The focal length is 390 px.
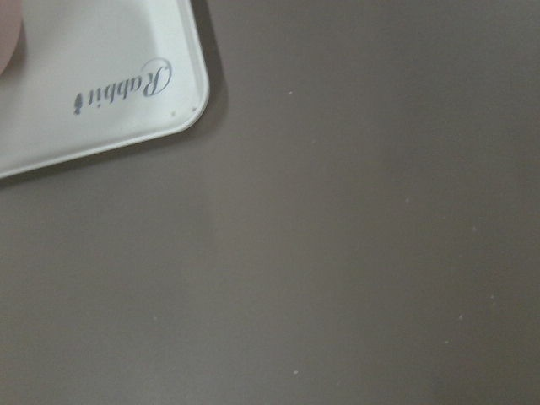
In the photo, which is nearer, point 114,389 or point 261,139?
point 261,139

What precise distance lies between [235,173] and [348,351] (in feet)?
0.50

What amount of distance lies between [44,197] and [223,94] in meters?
0.17

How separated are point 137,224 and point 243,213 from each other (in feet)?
0.28

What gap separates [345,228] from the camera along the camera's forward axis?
0.28 m

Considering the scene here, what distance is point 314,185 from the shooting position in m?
0.28

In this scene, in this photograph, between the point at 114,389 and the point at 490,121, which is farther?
the point at 114,389

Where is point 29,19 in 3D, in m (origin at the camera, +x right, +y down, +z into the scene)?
(-0.197, -0.151, 0.319)

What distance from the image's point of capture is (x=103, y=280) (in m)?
0.31

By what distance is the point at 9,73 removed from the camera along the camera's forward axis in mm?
322

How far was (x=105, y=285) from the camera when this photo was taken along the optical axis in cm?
31.2

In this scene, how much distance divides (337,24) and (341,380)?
0.26 meters

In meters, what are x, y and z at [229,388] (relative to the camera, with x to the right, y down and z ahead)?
(-0.031, 0.139, 0.297)

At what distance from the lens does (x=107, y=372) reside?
1.027ft

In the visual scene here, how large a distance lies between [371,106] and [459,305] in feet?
0.49

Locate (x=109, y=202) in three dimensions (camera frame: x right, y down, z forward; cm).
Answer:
(-12.7, -0.2, 31.0)

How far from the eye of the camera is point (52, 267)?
0.32m

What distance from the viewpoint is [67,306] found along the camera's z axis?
1.044ft

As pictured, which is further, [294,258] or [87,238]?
[87,238]

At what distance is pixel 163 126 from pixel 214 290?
5.16 inches

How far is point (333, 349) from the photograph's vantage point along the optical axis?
0.28 meters
